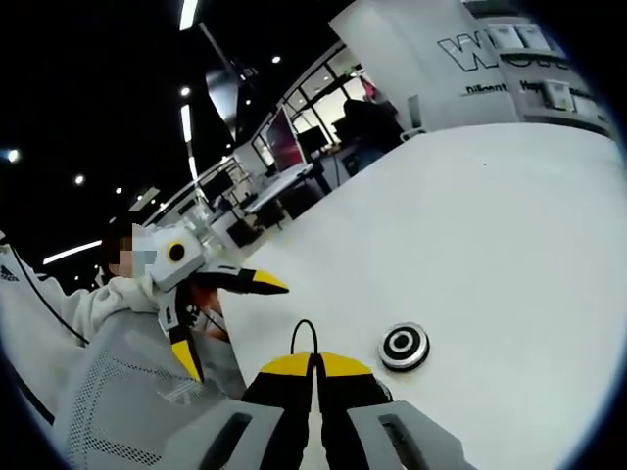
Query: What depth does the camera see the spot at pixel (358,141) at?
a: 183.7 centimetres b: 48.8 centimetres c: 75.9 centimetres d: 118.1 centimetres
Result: a: 183.7 centimetres
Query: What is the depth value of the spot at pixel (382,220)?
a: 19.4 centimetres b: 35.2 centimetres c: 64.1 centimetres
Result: b: 35.2 centimetres
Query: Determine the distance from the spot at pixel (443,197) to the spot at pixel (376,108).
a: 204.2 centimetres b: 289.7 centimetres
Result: a: 204.2 centimetres
